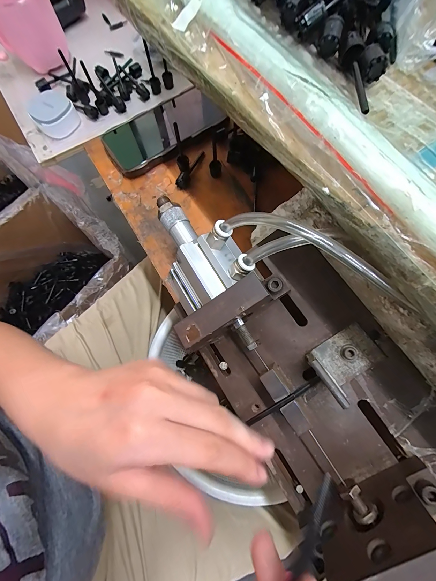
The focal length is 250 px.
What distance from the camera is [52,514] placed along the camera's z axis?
0.238 metres

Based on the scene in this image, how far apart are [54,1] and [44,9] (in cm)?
11.7

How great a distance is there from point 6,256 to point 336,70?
817 mm

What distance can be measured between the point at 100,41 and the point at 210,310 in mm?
538

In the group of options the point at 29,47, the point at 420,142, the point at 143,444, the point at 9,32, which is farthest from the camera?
the point at 29,47

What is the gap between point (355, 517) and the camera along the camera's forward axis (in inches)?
6.64

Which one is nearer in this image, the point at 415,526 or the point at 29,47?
the point at 415,526

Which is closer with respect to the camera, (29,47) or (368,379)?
(368,379)

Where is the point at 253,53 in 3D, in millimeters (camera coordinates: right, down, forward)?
(23, -156, 162)

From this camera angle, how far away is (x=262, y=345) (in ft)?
0.743

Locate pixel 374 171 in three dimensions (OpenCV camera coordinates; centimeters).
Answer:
(8.3, -6.3, 13.1)

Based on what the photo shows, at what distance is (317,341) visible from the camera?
0.708 ft

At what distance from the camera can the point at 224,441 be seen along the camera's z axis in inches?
5.66

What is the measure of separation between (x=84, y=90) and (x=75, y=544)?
55.0 centimetres

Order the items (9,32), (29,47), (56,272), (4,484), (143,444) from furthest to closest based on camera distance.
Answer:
(56,272), (29,47), (9,32), (4,484), (143,444)

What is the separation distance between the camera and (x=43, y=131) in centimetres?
33.9

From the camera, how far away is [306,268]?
228mm

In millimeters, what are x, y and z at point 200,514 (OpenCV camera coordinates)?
(-10, 123, 136)

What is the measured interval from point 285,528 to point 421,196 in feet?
1.679

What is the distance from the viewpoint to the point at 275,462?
8.45 inches

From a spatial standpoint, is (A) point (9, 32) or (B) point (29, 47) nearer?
(A) point (9, 32)

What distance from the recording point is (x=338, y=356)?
0.672 feet

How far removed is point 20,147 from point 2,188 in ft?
0.488
